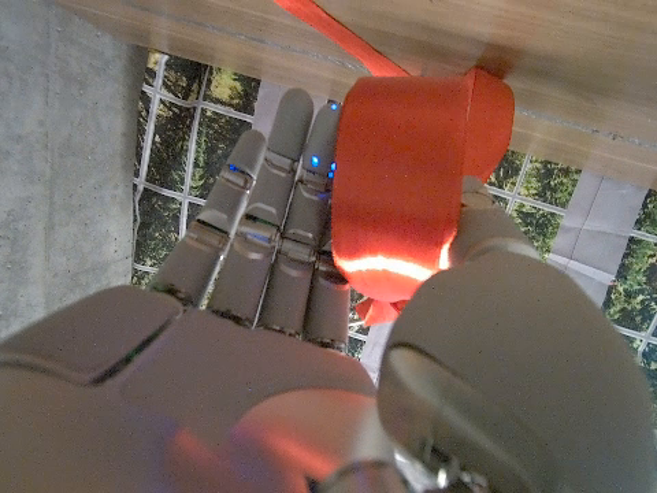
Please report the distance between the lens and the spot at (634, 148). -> 0.432 meters
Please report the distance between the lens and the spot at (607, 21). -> 0.204 meters
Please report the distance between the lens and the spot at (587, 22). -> 0.211 meters
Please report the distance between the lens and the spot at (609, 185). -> 0.665 meters
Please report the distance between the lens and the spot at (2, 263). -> 0.549 meters
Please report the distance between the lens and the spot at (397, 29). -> 0.290 meters
